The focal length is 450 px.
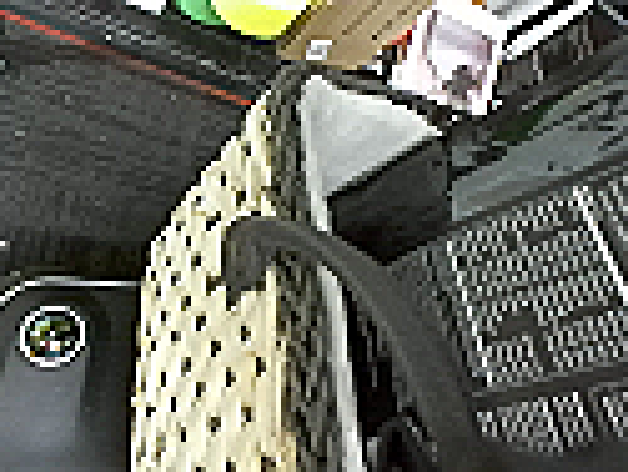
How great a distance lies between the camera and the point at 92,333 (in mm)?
447

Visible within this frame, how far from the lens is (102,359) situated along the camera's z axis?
1.450 ft

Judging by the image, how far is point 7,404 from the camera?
395 millimetres

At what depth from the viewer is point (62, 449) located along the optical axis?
403 millimetres

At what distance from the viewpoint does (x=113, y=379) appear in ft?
1.454

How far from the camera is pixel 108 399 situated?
0.437 metres

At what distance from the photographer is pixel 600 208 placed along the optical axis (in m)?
0.172

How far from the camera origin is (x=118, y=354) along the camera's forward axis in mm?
449
